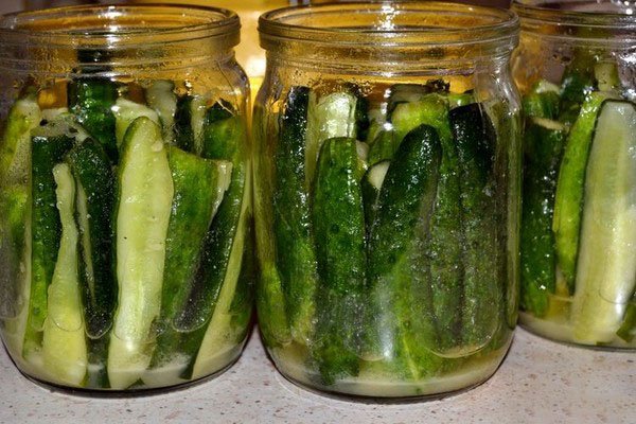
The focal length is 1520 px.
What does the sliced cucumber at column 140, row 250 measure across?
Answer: ~0.7 inches.
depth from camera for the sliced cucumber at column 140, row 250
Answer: ~21.5 inches.
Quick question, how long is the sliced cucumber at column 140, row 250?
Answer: ~3.8 inches.
